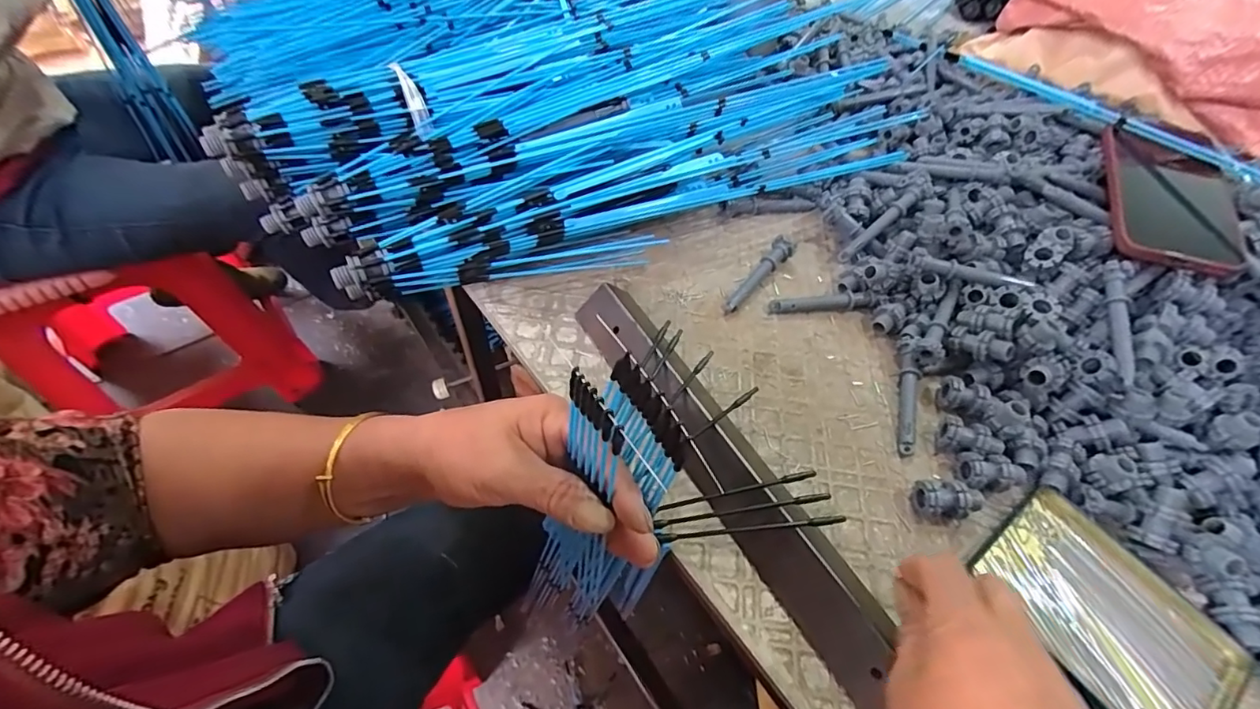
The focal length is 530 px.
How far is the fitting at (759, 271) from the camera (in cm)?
44.1
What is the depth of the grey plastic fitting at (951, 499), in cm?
33.4
